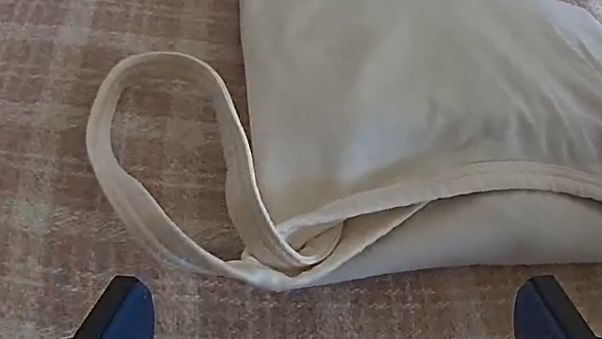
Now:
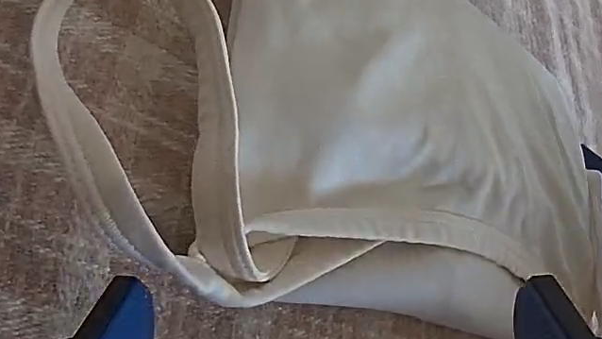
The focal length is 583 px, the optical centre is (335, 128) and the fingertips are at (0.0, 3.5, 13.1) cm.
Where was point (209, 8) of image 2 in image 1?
[212, 76]
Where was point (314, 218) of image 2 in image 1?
[350, 203]
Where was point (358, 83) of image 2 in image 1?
[357, 84]
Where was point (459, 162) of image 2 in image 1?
[476, 116]
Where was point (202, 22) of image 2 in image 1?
[211, 87]
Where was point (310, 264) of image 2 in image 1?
[356, 240]
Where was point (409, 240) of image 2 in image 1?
[447, 195]
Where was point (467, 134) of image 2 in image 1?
[478, 89]
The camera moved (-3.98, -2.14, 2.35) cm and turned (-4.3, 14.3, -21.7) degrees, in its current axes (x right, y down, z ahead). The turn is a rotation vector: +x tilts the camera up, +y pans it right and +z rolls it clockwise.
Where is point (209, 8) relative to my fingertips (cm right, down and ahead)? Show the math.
Same point in image 1: (212, 76)
Lens distortion: small
Corrected for the turn = (212, 76) rotated by (4.3, -14.3, 21.7) degrees = (90, -49)
Parallax in x = 90 − 209 = -119 px
Pixels from centre = 90 − 335 = -245 px
Depth = (focal length × move right − pixels from centre × move ahead) ÷ parallax = (583 × (-3.98) − (-245) × 2.35) ÷ (-119) = (-2320.34 − (-575.75)) ÷ (-119) = -1744.59 ÷ (-119) = 14.7 cm
Right of the camera ≈ -3.3 cm
Down from the camera ≈ -3.1 cm
Offset = (right, down, depth) − fingertips = (-3.3, -3.1, 14.7) − (0.0, 3.5, 13.1) = (-3.3, -6.6, 1.6) cm
Would closing now pinch that exact spot? no
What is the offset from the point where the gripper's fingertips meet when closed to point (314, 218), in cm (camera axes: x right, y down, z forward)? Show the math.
Same point in image 1: (350, 203)
Lens distortion: small
Corrected for the turn = (350, 203) rotated by (4.3, -14.3, 21.7) degrees = (185, 134)
Parallax in x = 185 − 314 = -129 px
Pixels from centre = 185 − 335 = -150 px
Depth = (focal length × move right − pixels from centre × move ahead) ÷ parallax = (583 × (-3.98) − (-150) × 2.35) ÷ (-129) = (-2320.34 − (-352.5)) ÷ (-129) = -1967.84 ÷ (-129) = 15.3 cm
Right of the camera = (x − centre x) × depth ÷ focal length = (314 − 335) × 15.3 ÷ 583 = -0.6 cm
Down from the camera = (y − centre y) × depth ÷ focal length = (218 − 128) × 15.3 ÷ 583 = 2.4 cm
Offset = (right, down, depth) − fingertips = (-0.6, 2.4, 15.3) − (0.0, 3.5, 13.1) = (-0.6, -1.1, 2.2) cm
Would closing now pinch that exact spot? no
